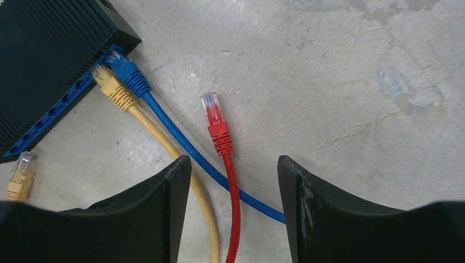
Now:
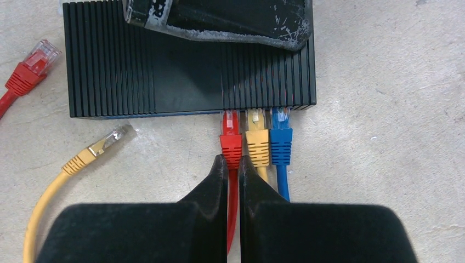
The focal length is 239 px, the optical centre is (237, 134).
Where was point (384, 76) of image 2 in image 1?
[222, 36]
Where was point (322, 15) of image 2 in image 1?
[150, 7]
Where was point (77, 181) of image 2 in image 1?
hidden
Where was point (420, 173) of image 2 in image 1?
[289, 105]
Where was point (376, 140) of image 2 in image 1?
[240, 93]
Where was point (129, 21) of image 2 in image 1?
moved
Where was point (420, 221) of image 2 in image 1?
[306, 146]
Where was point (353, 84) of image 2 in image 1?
[201, 54]
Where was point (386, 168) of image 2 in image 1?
[258, 113]
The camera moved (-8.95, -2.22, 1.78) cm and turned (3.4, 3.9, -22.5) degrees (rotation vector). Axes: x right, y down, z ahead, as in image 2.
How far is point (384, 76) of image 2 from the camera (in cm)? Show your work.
Match in image 1: (222, 36)
Lens distortion: small
Corrected for the turn = (222, 36) rotated by (-3.4, -3.9, 22.5) degrees = (242, 50)
Shift in x = 242 - 384 = -142 px
Pixels from centre = 242 - 237 = 5 px
Depth = (focal length × move right - pixels from centre × move ahead) / shift = (239 × (-8.95) - 5 × 1.78) / (-142) = (-2139.05 - 8.9) / (-142) = -2147.95 / (-142) = 15.1 cm
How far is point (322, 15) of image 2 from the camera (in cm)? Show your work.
Match in image 1: (150, 7)
Lens distortion: small
Corrected for the turn = (150, 7) rotated by (-3.4, -3.9, 22.5) degrees = (187, -4)
Shift in x = 187 - 322 = -135 px
Pixels from centre = 187 - 237 = -50 px
Depth = (focal length × move right - pixels from centre × move ahead) / shift = (239 × (-8.95) - (-50) × 1.78) / (-135) = (-2139.05 - (-89)) / (-135) = -2050.05 / (-135) = 15.2 cm
